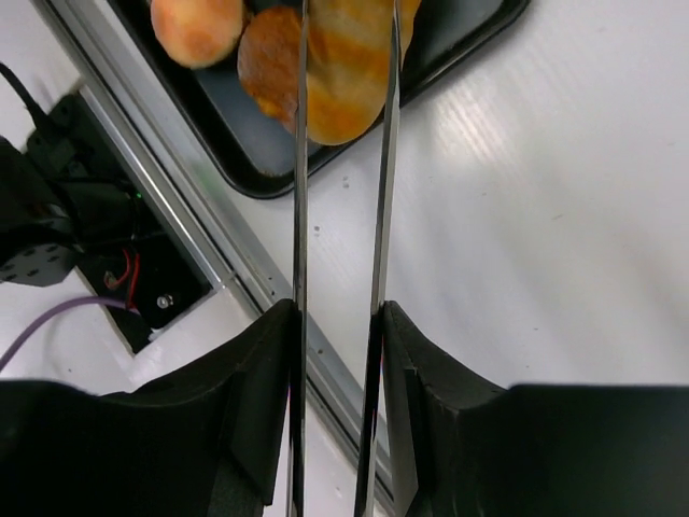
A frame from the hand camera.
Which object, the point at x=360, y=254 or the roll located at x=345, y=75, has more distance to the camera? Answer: the point at x=360, y=254
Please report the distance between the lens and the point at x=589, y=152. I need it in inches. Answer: 10.1 in
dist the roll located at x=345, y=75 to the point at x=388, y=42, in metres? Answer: 0.026 m
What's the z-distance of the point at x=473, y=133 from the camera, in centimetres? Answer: 27.3 cm
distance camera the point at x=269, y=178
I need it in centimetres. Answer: 31.2 cm
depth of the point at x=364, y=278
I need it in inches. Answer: 12.3 in
